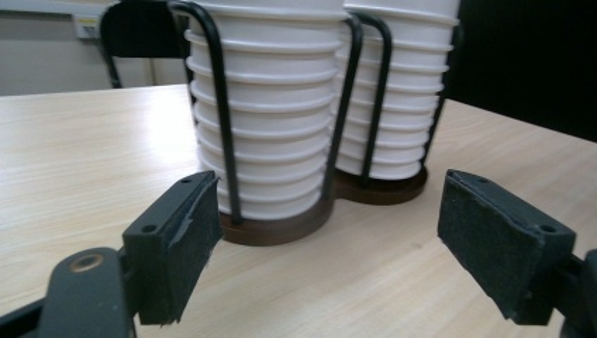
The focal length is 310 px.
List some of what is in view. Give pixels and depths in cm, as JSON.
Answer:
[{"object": "holder", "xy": [282, 227], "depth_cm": 19.1}]

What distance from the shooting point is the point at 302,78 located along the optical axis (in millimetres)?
152

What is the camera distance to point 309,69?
0.153 m

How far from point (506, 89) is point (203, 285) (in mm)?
824

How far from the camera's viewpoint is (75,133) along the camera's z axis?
1.004ft

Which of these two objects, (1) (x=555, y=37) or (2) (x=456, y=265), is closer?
(2) (x=456, y=265)

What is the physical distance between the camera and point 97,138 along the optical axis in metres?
0.298

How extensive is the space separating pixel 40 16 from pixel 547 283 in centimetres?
157.2

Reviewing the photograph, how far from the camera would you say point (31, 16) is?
43.70 inches

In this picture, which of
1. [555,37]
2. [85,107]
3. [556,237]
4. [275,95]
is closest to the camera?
[556,237]

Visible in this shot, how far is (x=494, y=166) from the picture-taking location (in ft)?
1.036

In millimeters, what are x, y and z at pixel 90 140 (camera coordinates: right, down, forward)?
(-202, -29, 295)

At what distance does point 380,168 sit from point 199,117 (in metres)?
0.136

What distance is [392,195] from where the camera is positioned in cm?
23.5

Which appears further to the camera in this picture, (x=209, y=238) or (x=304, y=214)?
(x=304, y=214)

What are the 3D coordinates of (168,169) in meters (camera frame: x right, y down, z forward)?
(-0.111, 0.000, 0.259)

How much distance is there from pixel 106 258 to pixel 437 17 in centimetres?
21.1

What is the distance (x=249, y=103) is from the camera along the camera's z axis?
15.5 cm
